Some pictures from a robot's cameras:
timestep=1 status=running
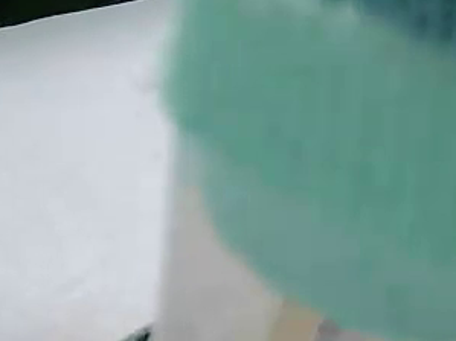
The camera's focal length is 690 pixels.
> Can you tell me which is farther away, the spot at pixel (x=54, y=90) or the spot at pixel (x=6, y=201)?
The spot at pixel (x=54, y=90).
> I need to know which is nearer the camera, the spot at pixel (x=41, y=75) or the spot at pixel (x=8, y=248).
The spot at pixel (x=8, y=248).
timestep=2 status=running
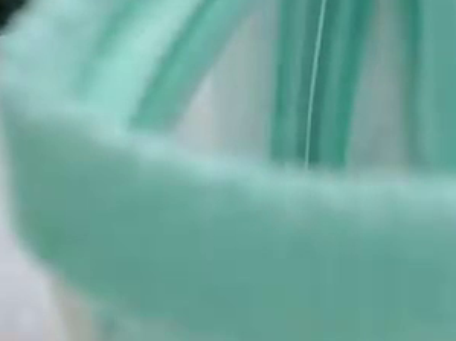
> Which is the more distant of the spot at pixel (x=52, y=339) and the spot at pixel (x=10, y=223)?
The spot at pixel (x=10, y=223).
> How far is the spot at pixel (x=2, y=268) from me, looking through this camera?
About 301 millimeters.
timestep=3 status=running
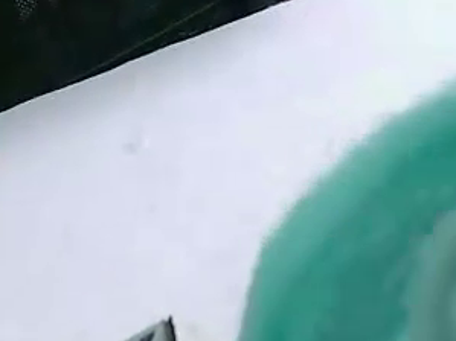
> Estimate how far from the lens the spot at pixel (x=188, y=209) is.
About 386 millimeters.
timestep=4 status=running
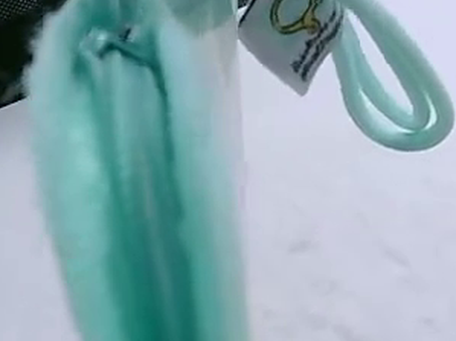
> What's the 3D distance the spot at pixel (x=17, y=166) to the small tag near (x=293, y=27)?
About 310 millimeters.
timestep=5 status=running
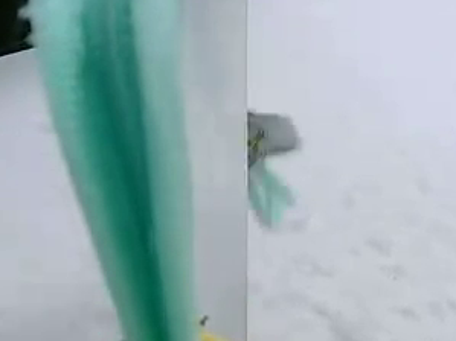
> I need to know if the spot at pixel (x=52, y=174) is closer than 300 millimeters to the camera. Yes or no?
No.
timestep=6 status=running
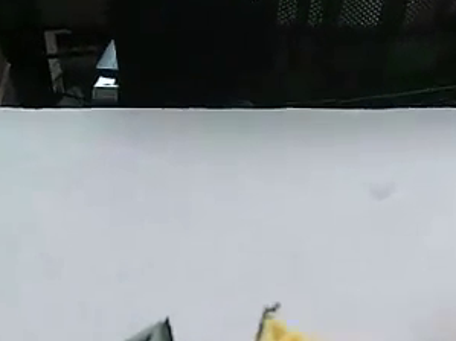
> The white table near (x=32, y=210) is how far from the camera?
About 395 millimeters.
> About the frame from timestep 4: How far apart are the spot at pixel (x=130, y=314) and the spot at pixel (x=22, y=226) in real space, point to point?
About 290 millimeters.
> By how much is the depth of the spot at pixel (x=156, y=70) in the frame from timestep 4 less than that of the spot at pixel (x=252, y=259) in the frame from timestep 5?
213 millimeters.
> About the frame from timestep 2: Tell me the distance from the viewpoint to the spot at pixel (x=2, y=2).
About 602 millimeters.
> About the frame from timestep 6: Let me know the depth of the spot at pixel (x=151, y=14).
About 627 millimeters.
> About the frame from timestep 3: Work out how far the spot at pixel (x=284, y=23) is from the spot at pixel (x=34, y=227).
About 252 millimeters.
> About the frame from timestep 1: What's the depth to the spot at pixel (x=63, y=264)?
About 298 millimeters.
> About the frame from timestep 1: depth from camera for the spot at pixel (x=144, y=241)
About 308 millimeters.
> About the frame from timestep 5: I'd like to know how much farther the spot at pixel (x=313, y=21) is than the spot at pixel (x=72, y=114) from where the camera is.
About 422 millimeters.
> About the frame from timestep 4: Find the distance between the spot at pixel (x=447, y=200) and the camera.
About 372 millimeters.
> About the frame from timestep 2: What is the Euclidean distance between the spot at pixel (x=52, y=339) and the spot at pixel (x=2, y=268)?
About 48 millimeters.
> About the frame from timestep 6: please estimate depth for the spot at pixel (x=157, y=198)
About 409 millimeters.
